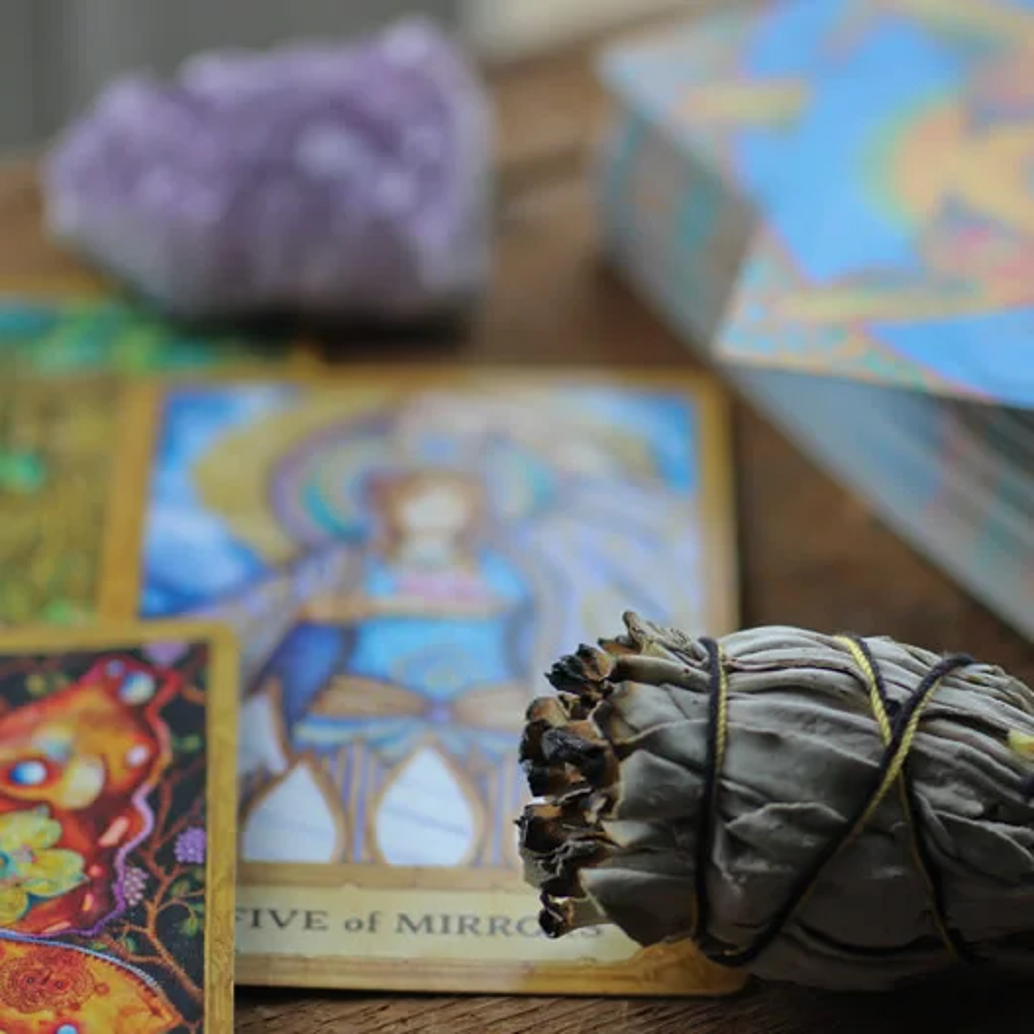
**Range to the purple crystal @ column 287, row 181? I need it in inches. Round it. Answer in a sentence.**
The purple crystal @ column 287, row 181 has a depth from the camera of 12 in.

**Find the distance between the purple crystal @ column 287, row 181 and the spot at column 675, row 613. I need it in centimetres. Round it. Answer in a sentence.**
The vector from the purple crystal @ column 287, row 181 to the spot at column 675, row 613 has a length of 7 cm.

